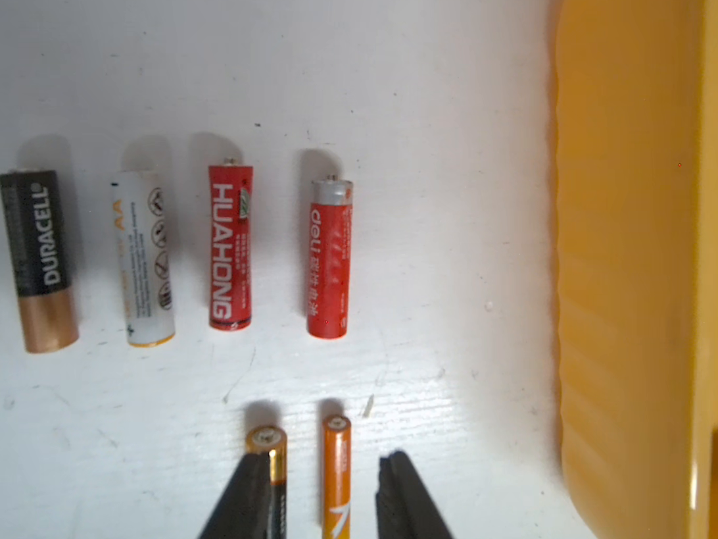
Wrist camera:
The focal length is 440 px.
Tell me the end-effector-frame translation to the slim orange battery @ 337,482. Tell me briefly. 3 millimetres to the right, 56 millimetres down and 35 millimetres forward from the fingertips.
